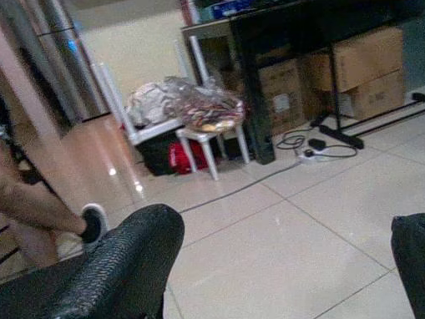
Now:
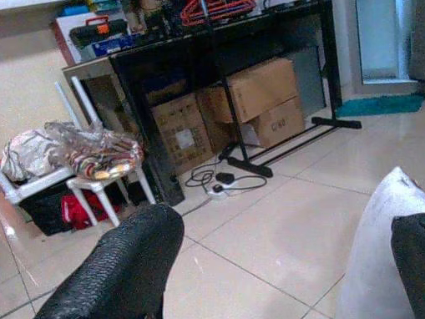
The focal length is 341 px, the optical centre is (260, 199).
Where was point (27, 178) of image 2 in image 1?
[144, 124]
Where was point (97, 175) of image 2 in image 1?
[204, 128]
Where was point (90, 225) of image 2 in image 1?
[190, 171]
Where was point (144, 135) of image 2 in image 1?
[249, 95]
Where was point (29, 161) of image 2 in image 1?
[148, 109]
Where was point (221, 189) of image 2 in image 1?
[312, 154]
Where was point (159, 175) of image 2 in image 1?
[256, 135]
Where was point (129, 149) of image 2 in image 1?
[234, 107]
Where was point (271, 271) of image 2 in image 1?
[354, 235]
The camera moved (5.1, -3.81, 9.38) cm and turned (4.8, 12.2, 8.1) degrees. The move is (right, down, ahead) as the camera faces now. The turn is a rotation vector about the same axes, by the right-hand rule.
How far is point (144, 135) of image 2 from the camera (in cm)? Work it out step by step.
In image 1: (249, 95)
Lens distortion: small
Corrected for the turn = (249, 95) rotated by (-4.8, -12.2, -8.1) degrees = (163, 130)
Parallax in x = 163 − 144 = 19 px
Pixels from centre = 163 − 260 = -97 px
Depth = (focal length × move right − pixels from centre × move ahead) ÷ parallax = (341 × 5.1 − (-97) × 9.38) ÷ 19 = (1739.1 − (-909.86)) ÷ 19 = 2648.96 ÷ 19 = 139.4 cm
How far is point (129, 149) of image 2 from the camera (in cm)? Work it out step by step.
In image 1: (234, 107)
Lens distortion: small
Corrected for the turn = (234, 107) rotated by (-4.8, -12.2, -8.1) degrees = (149, 144)
Parallax in x = 149 − 129 = 20 px
Pixels from centre = 149 − 260 = -111 px
Depth = (focal length × move right − pixels from centre × move ahead) ÷ parallax = (341 × 5.1 − (-111) × 9.38) ÷ 20 = (1739.1 − (-1041.18)) ÷ 20 = 2780.28 ÷ 20 = 139.0 cm
